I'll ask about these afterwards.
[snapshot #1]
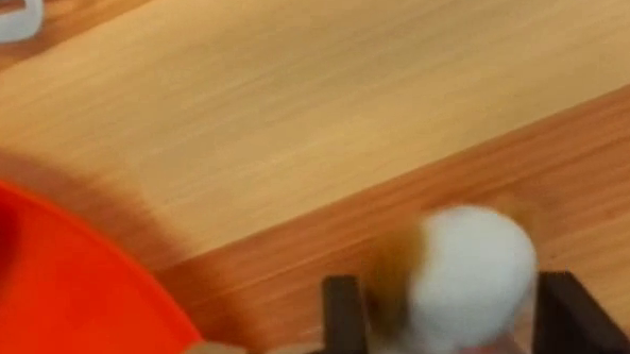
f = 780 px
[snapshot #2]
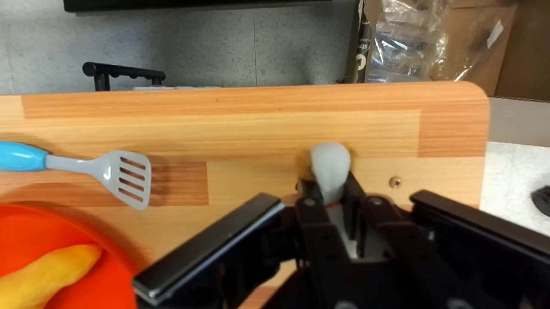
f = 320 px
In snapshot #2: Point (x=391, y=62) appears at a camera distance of 26 inches.
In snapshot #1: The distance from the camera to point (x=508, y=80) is 7 inches.
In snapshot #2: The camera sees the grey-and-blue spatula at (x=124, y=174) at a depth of 8 inches.
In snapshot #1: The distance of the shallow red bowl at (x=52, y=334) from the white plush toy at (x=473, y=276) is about 4 inches.
